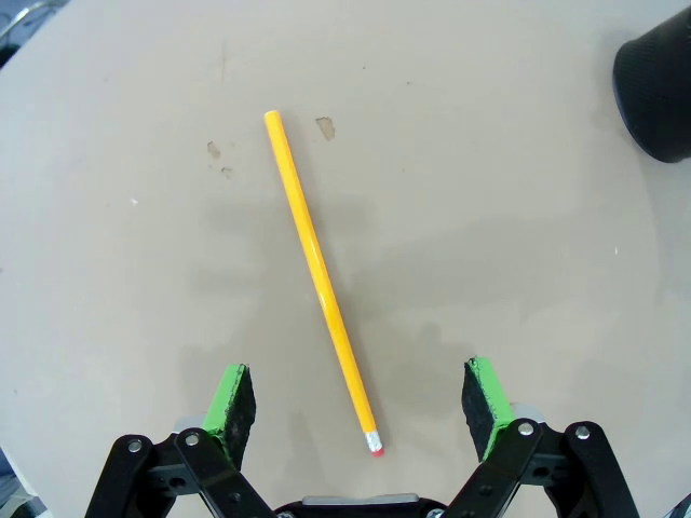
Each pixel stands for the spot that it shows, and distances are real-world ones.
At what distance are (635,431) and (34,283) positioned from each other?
40.5 cm

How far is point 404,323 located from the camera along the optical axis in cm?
18.9

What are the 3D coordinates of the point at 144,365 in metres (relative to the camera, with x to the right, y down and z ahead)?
(-0.114, 0.057, 0.197)

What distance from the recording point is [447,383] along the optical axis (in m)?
0.19

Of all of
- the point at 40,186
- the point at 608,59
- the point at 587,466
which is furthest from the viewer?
the point at 40,186

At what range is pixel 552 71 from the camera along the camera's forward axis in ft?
0.56

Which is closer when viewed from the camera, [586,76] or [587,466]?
[587,466]

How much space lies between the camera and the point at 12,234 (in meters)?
0.19

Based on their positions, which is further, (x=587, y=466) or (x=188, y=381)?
(x=188, y=381)

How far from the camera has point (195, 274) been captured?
190 millimetres

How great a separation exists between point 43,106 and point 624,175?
353 mm

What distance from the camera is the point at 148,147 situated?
18.4 centimetres

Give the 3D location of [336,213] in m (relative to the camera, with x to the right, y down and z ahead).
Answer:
(-0.004, -0.024, 0.184)

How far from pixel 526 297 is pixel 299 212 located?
12.0cm

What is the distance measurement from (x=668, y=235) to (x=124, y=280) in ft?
1.04

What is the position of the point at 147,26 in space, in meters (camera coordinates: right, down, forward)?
(-0.114, -0.137, 0.176)

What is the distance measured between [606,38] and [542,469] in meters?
0.23

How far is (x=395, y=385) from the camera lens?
19.3cm

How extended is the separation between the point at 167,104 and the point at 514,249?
194 millimetres

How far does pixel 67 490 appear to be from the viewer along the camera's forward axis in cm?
21.7

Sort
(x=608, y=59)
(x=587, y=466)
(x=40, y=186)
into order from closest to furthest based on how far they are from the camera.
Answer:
(x=587, y=466), (x=608, y=59), (x=40, y=186)

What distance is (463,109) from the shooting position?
176 mm
